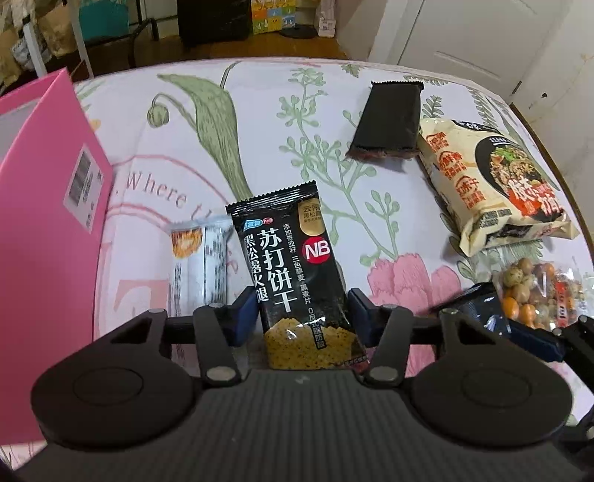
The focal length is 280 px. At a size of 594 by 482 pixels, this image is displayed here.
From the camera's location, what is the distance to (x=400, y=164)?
0.23 meters

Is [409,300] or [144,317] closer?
[144,317]

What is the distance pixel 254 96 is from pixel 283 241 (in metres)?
0.17

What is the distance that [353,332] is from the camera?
0.14 m

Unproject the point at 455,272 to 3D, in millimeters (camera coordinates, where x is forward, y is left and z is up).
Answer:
(187, -118, -33)

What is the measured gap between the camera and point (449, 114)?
289mm

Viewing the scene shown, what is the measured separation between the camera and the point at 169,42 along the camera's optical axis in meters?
1.10

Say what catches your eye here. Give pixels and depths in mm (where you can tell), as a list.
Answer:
- pink box (40, 207)
- dark flat packet (390, 118): 231 mm
- beige noodle bag (493, 185): 181 mm
- floral tablecloth (259, 122): 233 mm
- black soda cracker packet (293, 267): 152 mm

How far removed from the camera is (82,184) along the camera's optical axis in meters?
0.14

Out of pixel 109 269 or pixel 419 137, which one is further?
pixel 419 137

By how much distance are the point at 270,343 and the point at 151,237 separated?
109 mm

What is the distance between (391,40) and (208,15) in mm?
847

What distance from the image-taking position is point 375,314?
114 mm

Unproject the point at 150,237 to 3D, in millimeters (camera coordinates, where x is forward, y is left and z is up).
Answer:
(172, 103, -5)

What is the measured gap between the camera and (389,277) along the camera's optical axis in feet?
0.59

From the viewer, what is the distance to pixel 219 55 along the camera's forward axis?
106.0 cm

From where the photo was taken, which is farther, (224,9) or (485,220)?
(224,9)

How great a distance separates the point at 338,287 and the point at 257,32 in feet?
5.03
